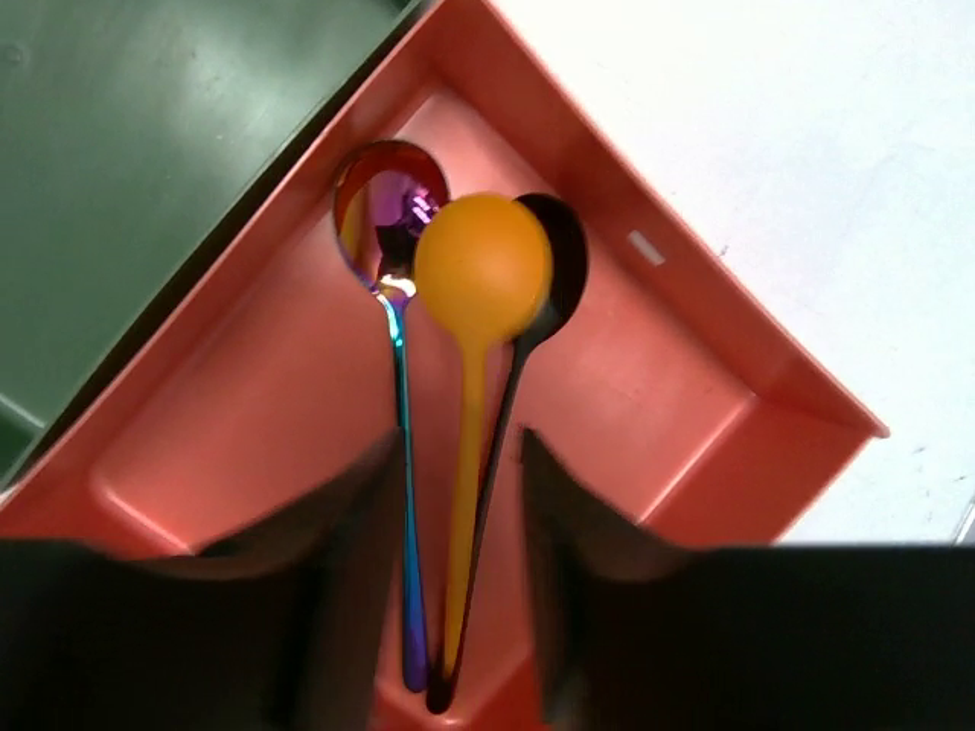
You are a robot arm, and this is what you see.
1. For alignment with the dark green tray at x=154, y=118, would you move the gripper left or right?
Left.
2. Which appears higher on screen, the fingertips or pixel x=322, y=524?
The fingertips.
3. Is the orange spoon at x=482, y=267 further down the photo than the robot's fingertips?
No.
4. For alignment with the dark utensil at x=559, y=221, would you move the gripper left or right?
Right.
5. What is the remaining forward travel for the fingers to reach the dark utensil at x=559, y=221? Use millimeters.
97 millimeters.
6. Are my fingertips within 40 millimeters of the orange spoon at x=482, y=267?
No.
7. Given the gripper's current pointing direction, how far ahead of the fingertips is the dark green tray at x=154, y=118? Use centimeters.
10.4 centimeters.
